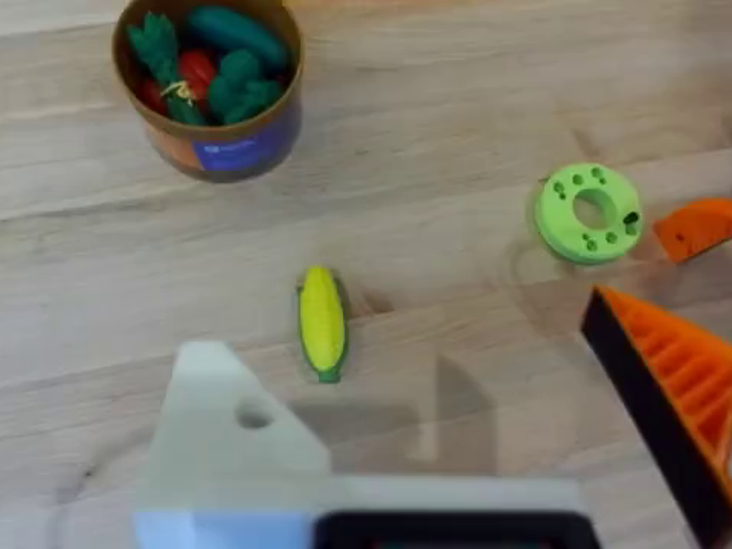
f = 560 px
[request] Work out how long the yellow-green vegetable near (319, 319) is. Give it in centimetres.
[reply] 8.8 centimetres.
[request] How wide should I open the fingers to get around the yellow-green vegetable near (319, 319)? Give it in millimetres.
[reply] 38 millimetres.
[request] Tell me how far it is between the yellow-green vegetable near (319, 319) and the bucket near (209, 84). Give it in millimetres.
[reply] 201 millimetres.
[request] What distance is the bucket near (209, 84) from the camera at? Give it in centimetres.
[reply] 43.1 centimetres.
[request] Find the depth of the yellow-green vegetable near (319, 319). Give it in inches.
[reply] 16.6 inches.
